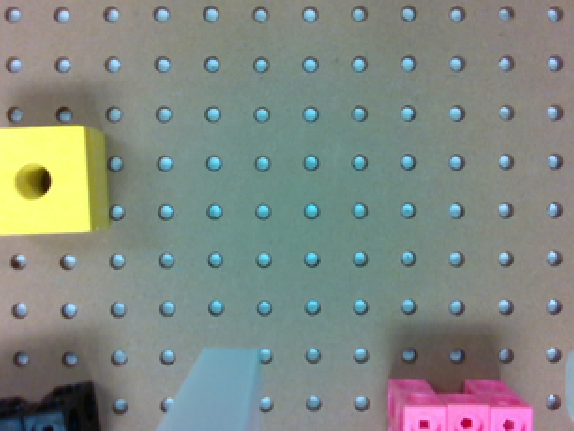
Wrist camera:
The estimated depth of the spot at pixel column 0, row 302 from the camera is 30.2 centimetres.
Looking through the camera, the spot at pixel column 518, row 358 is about 30.4 centimetres away.
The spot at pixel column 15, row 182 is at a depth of 27.4 centimetres.
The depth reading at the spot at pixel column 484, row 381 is 30.1 centimetres.
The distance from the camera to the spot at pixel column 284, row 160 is 30.0 centimetres.
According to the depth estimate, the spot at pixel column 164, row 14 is 29.9 centimetres from the camera.
